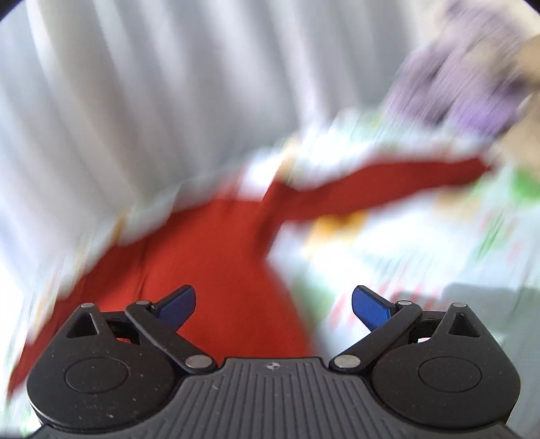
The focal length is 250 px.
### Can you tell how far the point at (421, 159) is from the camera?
0.348 meters

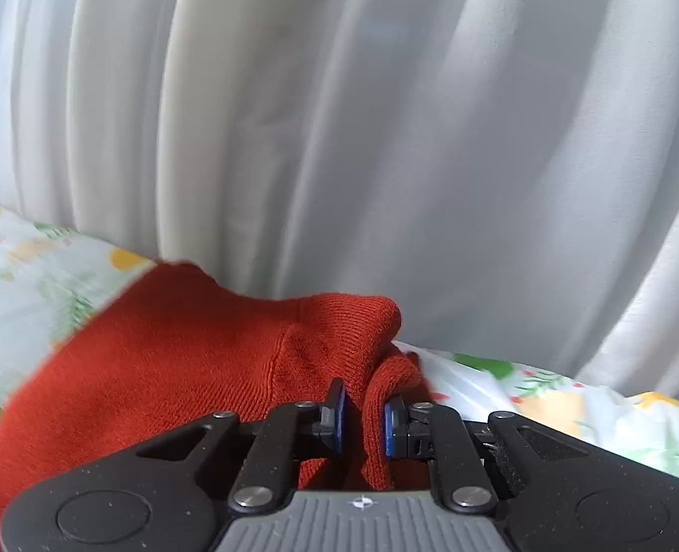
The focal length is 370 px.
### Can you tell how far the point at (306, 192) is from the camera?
0.344 meters

